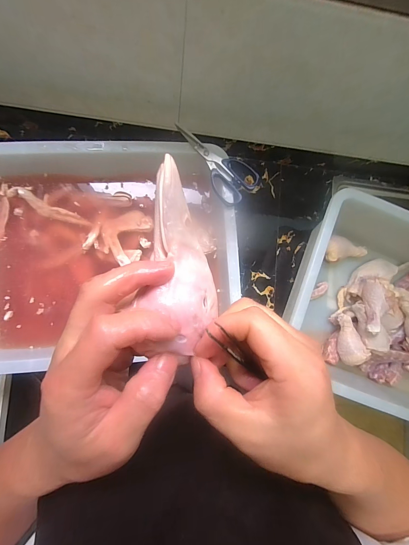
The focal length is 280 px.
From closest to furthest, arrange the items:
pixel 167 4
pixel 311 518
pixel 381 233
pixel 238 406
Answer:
pixel 238 406 → pixel 311 518 → pixel 167 4 → pixel 381 233

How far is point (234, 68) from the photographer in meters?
0.41

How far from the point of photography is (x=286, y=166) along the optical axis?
0.69 m

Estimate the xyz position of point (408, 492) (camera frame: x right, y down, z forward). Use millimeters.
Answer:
(177, 191, 237)

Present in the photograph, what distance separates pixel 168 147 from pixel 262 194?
271 mm

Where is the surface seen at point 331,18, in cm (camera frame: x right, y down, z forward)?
(15.3, -30.6, 34.0)

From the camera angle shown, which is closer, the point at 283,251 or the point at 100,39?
the point at 100,39

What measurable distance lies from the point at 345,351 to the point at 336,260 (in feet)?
0.68

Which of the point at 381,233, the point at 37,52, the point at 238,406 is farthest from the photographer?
the point at 381,233

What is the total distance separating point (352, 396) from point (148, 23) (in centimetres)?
66.7

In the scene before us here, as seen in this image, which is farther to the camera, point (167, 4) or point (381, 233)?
point (381, 233)

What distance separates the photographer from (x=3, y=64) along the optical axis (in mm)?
438

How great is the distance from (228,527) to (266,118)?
0.58 metres

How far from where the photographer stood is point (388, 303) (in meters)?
0.60

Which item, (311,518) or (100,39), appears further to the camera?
(100,39)

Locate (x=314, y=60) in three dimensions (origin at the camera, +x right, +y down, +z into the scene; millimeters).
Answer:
(153, -295, 391)

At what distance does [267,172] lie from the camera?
0.68m

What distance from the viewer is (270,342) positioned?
0.15 m

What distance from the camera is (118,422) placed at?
0.492 feet

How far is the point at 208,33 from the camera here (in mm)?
358

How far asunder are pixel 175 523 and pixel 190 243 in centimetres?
19.8

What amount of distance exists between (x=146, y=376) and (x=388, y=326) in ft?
2.15

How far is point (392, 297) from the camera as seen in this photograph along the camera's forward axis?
1.976 ft
